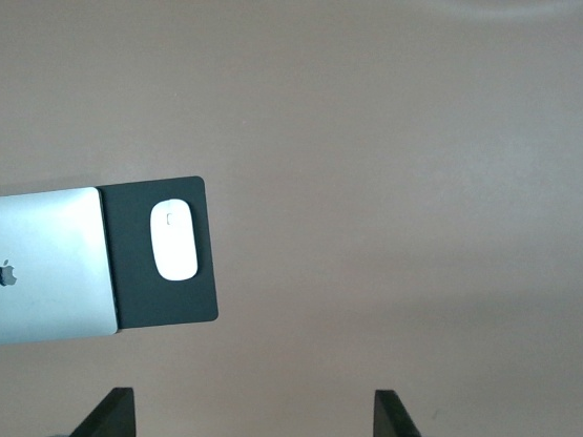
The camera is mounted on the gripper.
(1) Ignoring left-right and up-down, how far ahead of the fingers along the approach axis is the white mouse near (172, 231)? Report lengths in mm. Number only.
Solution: 410
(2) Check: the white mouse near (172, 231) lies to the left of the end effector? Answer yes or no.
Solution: Yes.
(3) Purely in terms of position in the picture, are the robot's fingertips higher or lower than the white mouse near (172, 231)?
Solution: Lower.
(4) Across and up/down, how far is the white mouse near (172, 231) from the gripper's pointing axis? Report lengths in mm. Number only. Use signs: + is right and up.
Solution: [-139, 61]
